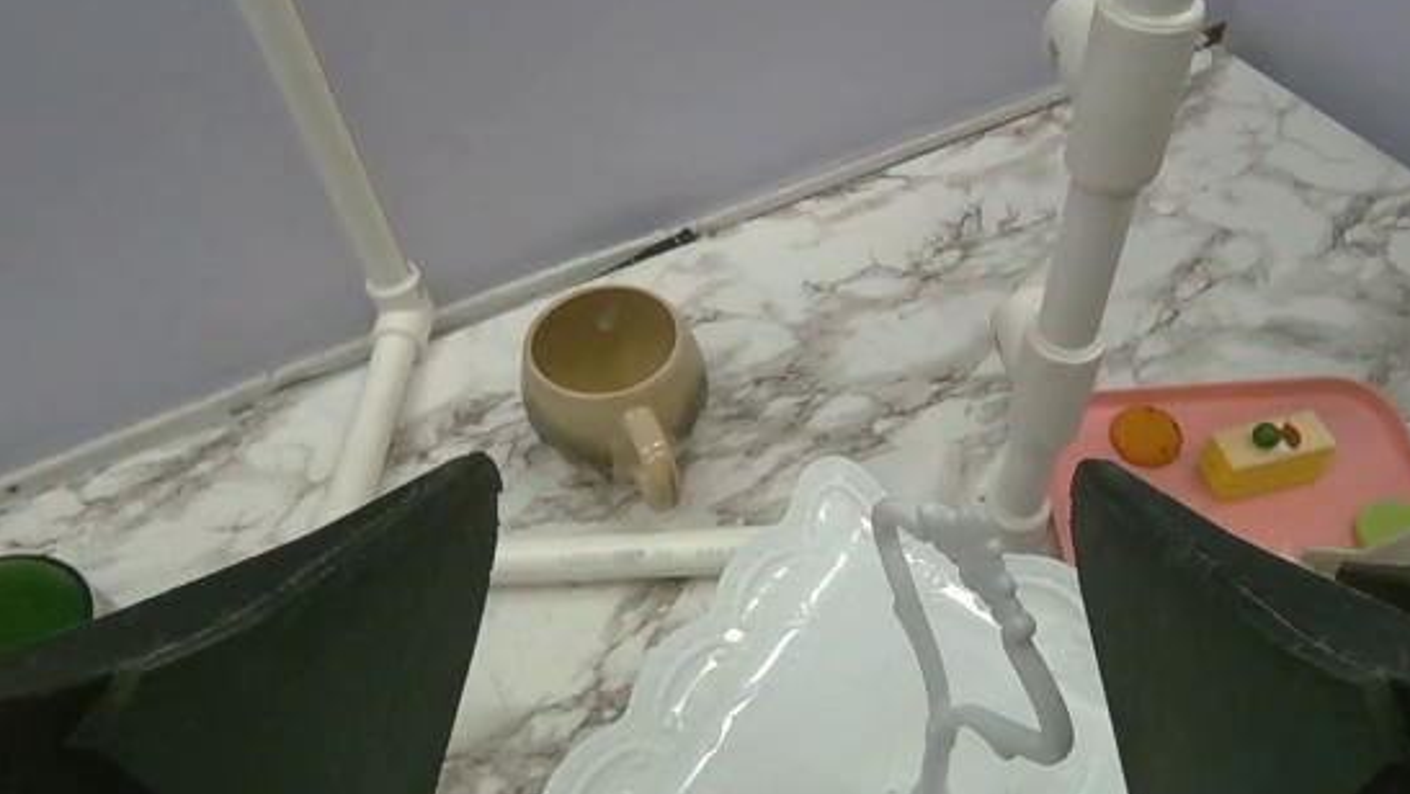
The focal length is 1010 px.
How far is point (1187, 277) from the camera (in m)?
0.698
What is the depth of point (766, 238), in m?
0.731
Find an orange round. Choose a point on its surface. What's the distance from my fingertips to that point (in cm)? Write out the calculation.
Where the fingertips would meet: at (782, 481), depth ≈ 14.9 cm
Orange round: at (1148, 442), depth ≈ 59.4 cm
Forward = object depth − fingertip depth = 59.4 − 14.9 = 44.5 cm
Right of the fingertips ≈ 19.5 cm
Down from the fingertips ≈ 3.4 cm
Distance = √(forward² + right² + down²) = √(44.5² + 19.5² + 3.4²) = 48.7 cm
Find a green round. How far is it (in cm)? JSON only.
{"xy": [42, 596], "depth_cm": 43.6}
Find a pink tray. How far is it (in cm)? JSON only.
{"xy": [1377, 462], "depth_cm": 58.7}
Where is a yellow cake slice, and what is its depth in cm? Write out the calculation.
Position in the image: (1241, 462)
Edge pixels: (1201, 470), (1335, 440)
Size in pixels = √((1335 − 1201)² + (470 − 440)²) = 137 px
Actual size ≈ 7.3 cm
Distance = focal length × actual size ÷ size in pixels = 1010 × 7.3 ÷ 137 = 53.8 cm
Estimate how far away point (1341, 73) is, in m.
0.844
